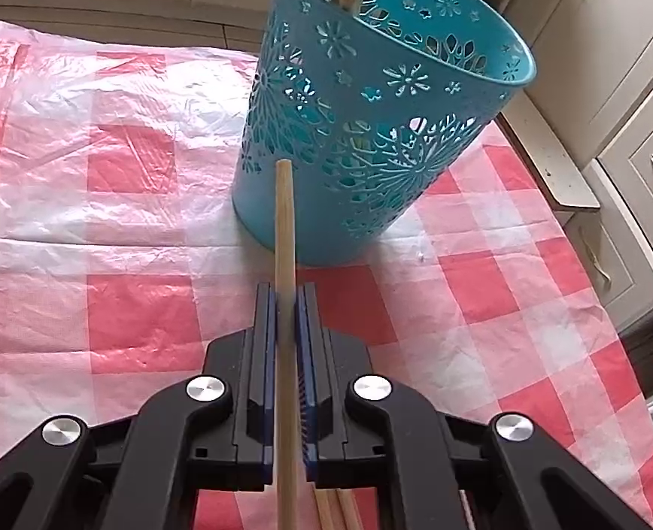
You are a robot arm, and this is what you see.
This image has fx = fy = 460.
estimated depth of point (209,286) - 24.1 cm
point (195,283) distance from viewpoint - 23.9 cm
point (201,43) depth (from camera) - 102.3 cm
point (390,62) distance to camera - 15.2 cm
